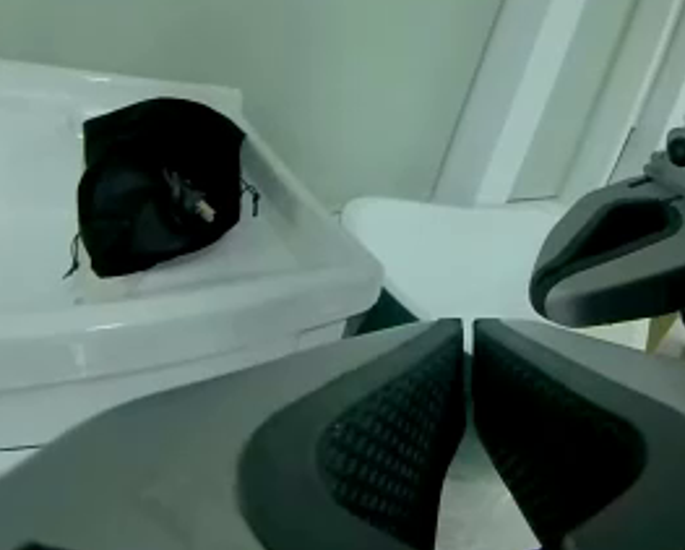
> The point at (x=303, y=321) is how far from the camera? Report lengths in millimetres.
about 377 mm
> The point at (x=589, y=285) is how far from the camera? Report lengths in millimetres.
about 153 mm
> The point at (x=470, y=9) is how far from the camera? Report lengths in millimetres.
about 897 mm
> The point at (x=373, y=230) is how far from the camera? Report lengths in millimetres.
about 820 mm
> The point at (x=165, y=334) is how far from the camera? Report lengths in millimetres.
about 302 mm
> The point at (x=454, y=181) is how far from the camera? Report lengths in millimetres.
about 1252 mm
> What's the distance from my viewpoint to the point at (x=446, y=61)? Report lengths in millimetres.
about 991 mm
